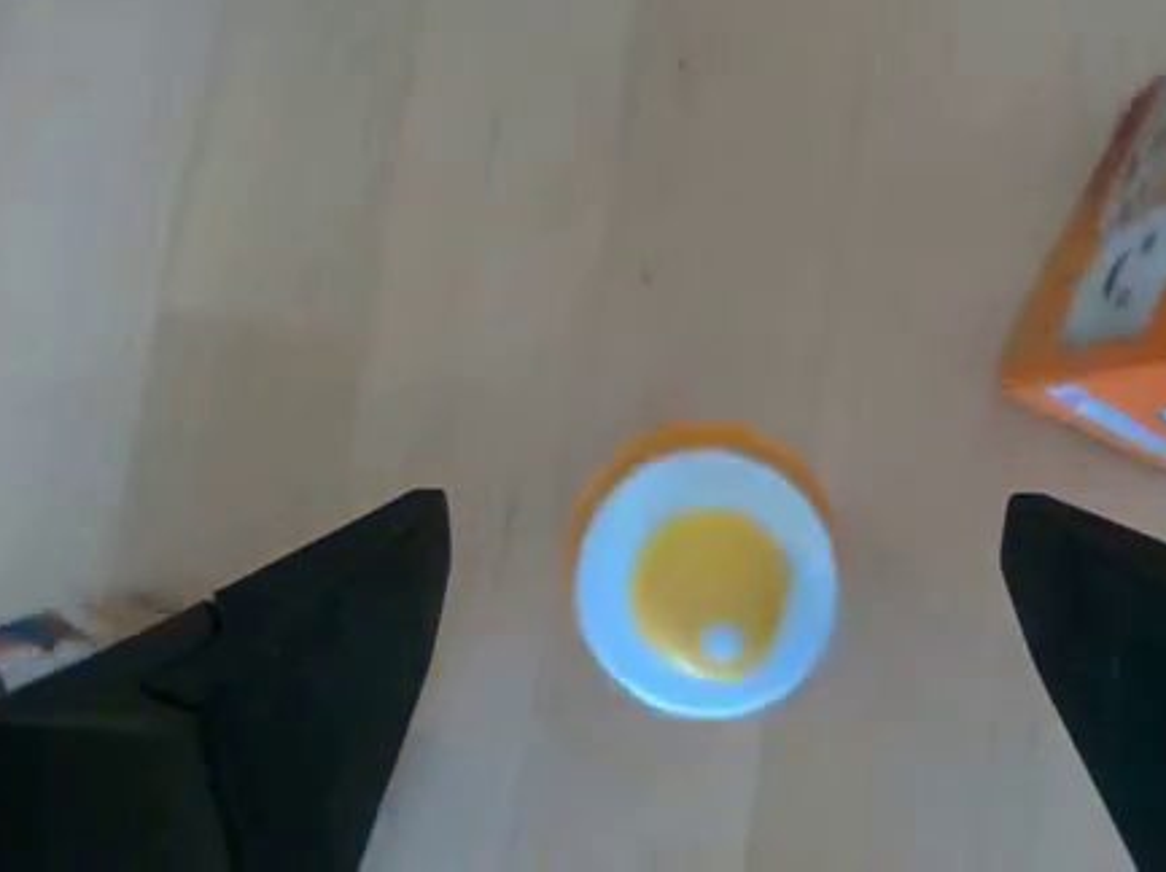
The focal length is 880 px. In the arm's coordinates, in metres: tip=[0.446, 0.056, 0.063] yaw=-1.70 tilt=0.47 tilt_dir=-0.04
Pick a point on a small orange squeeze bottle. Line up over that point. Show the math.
Small orange squeeze bottle: pixel (706, 574)
Spot straight below the gripper: (737, 530)
Offset right in the image ≈ -0.004 m
Offset up in the image ≈ -0.002 m
Image right, in the arm's axes = (cos(yaw), sin(yaw)) = (cos(-1.70), sin(-1.70)) = (-0.129, -0.992)
Image up, in the arm's axes = (-sin(yaw), cos(yaw)) = (0.992, -0.129)
Move = offset right × image right + offset up × image up = -0.004 × (-0.129, -0.992) + (-0.002) × (0.992, -0.129) = (-0.001, 0.004) m
Goal = tip + move = (0.446, 0.056) + (-0.001, 0.004) = (0.445, 0.060) m
Distance to move = √((-0.001)² + 0.004²) = 0.004 m
Lined up to begin with (within 0.02 m)? 0.004 < 0.02, so yes
